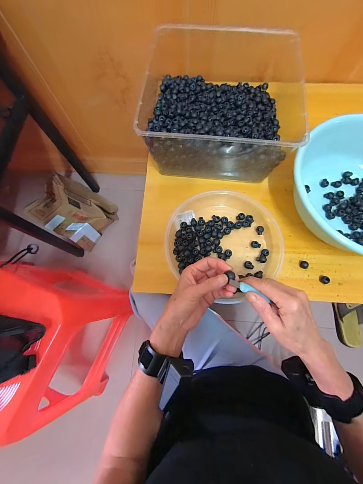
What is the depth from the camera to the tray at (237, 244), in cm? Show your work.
Edges: (164, 237), (282, 237)
Physical size across the line of sight ≈ 24.5 cm
Apparent size = 282 - 164 = 118 px
Focal length ≈ 200 px
Depth = focal length * physical size / apparent size = 200 * 24.5 / 118 = 41.5 cm
